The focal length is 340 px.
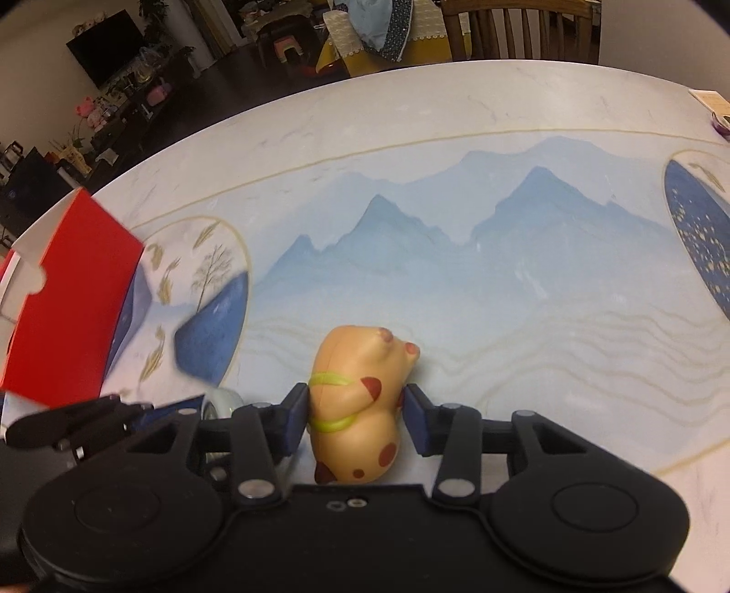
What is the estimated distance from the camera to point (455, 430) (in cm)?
8.3

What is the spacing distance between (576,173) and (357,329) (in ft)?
0.75

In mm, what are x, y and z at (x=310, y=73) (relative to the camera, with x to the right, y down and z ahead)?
(-337, -1682, 1953)

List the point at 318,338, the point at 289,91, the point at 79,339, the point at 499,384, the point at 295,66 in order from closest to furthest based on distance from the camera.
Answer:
1. the point at 499,384
2. the point at 318,338
3. the point at 79,339
4. the point at 289,91
5. the point at 295,66

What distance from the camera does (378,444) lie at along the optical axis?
0.12 metres

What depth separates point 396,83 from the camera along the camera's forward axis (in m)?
0.34

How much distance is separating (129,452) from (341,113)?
373mm

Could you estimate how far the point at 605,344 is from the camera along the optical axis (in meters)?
0.16

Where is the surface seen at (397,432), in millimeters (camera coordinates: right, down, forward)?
(16, 49, 134)

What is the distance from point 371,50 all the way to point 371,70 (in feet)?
0.55

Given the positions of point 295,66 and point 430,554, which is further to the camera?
point 295,66

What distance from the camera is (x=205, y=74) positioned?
10.162ft

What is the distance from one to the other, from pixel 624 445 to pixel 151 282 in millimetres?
401

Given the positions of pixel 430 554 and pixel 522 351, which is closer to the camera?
pixel 430 554

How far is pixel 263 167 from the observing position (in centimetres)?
32.3

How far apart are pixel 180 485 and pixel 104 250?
32.7cm

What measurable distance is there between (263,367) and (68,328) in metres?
0.20

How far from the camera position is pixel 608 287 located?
0.571 feet

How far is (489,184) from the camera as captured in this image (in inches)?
9.22

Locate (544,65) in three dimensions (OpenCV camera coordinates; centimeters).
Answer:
(24.0, -31.9, 30.2)

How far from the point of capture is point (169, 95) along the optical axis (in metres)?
2.70

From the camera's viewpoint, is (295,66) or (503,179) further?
(295,66)

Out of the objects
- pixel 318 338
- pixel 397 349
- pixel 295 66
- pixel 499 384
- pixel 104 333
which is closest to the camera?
pixel 397 349
